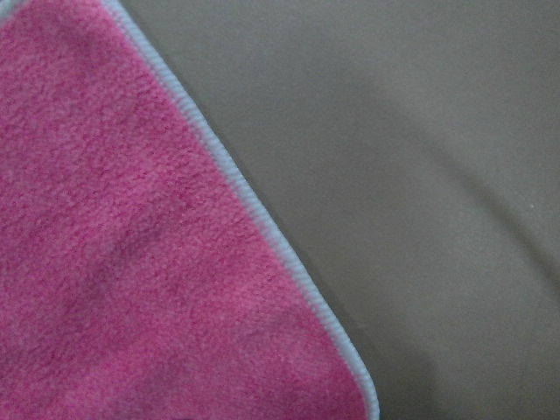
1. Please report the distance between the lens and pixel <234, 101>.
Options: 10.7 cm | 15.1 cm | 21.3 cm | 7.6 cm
15.1 cm
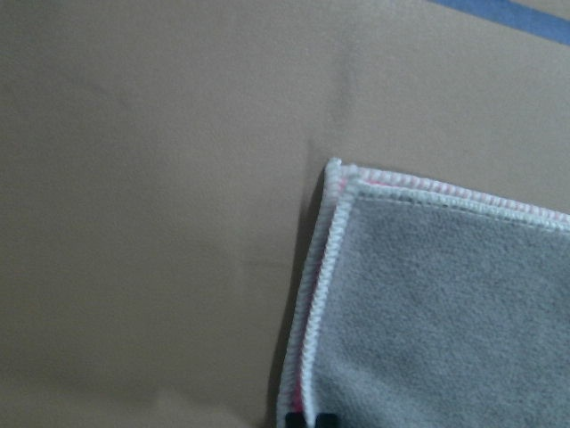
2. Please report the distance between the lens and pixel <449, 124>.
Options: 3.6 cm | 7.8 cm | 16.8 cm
16.8 cm
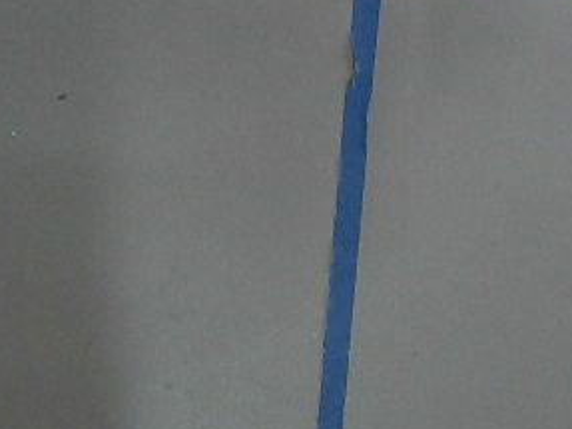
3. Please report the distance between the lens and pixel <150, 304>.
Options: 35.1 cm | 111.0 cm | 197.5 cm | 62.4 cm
35.1 cm
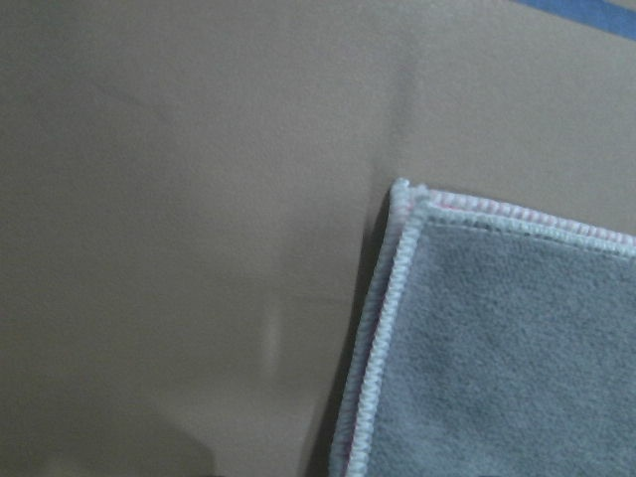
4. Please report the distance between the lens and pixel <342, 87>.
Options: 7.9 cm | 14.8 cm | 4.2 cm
14.8 cm
